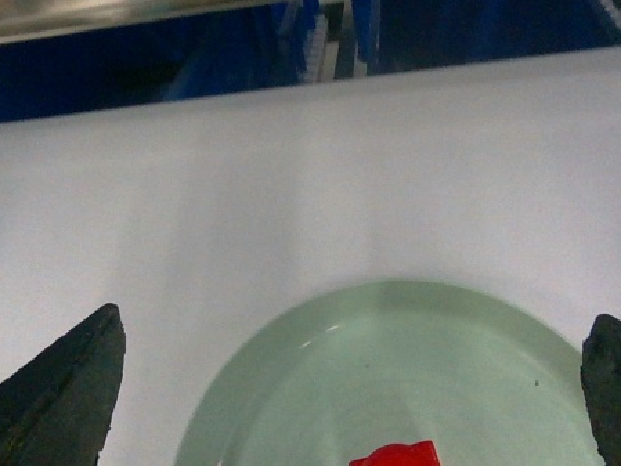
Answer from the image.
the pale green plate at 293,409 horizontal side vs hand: Left.
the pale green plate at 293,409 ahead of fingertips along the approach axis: 9.4 centimetres.
